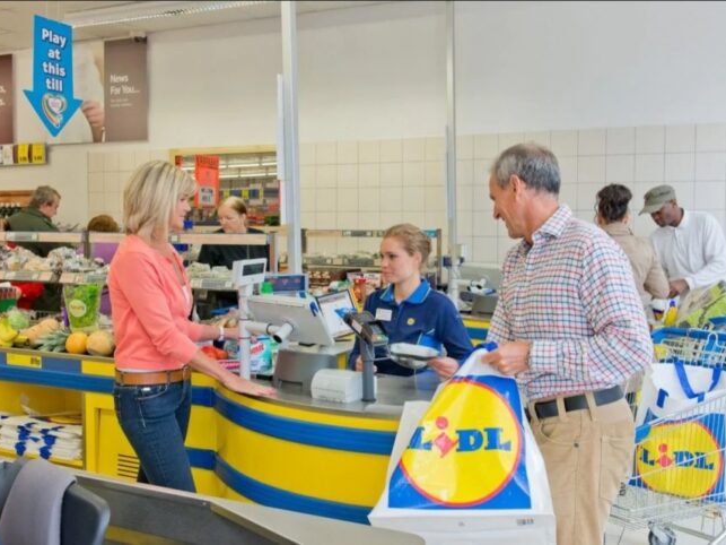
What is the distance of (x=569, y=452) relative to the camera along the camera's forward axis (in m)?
2.27

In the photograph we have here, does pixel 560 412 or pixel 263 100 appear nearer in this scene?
pixel 560 412

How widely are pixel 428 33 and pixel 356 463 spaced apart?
241 inches

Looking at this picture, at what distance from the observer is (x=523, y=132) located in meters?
7.57

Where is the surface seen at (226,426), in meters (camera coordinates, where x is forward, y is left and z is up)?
(3.47, 0.62, -0.70)

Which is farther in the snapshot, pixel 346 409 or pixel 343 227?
pixel 343 227

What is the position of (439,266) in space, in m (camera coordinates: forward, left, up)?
(6.98, -0.70, 0.06)

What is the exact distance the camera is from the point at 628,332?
6.93 ft

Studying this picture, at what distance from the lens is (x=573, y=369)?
2167 millimetres

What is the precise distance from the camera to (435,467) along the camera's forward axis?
216 centimetres

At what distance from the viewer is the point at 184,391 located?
2.96m

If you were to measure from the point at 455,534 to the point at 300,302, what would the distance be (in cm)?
120

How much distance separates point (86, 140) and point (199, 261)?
200 inches

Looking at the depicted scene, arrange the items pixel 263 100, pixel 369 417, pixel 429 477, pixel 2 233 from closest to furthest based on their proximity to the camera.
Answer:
1. pixel 429 477
2. pixel 369 417
3. pixel 2 233
4. pixel 263 100

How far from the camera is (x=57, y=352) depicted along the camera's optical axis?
4200 mm

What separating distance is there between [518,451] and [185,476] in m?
1.34

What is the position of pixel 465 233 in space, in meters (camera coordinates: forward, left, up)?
(7.94, -1.07, 0.41)

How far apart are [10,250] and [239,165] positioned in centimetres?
399

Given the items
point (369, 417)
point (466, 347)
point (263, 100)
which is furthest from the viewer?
point (263, 100)

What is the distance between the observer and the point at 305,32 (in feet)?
27.8

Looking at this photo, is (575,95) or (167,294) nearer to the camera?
(167,294)

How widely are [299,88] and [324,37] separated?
61cm

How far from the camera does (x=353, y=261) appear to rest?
686 centimetres
